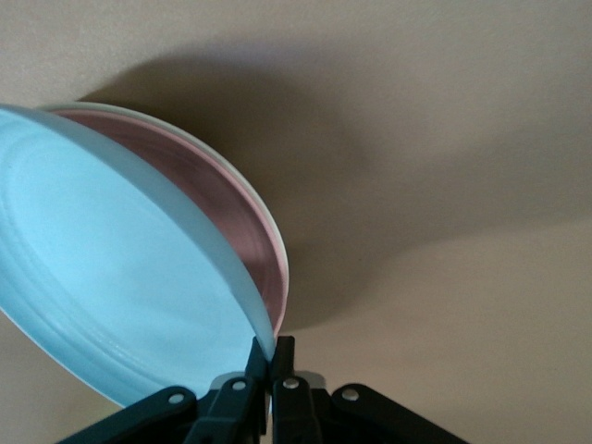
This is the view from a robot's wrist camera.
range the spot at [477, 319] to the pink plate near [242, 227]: 6.7 inches
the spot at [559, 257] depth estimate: 8.3 inches
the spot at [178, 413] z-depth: 4.1 inches
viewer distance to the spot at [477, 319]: 9.5 inches
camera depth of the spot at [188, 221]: 5.0 inches
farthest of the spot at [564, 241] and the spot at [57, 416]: the spot at [57, 416]
